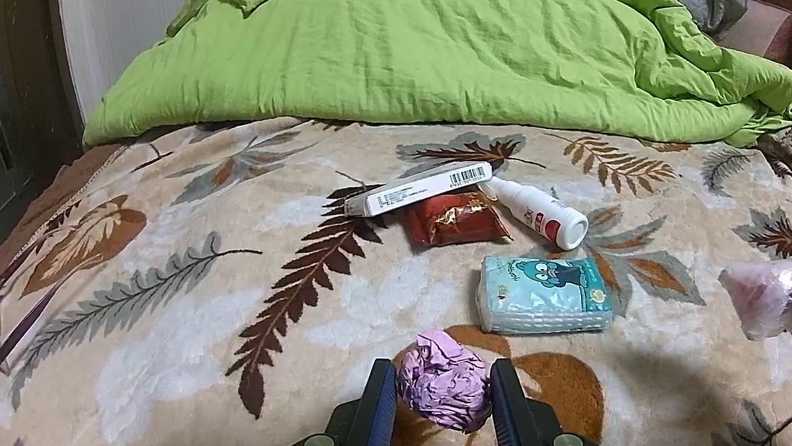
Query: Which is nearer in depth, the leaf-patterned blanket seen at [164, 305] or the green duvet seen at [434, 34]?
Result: Closer: the leaf-patterned blanket
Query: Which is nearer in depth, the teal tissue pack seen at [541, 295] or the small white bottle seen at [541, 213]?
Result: Closer: the teal tissue pack
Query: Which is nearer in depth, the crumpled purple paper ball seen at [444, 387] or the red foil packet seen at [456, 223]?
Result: Closer: the crumpled purple paper ball
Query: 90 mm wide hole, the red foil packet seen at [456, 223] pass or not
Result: Yes
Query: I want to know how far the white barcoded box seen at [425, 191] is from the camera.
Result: About 28.3 cm.
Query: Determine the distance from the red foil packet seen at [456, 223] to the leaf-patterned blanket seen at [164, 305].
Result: About 21.7 cm apart.
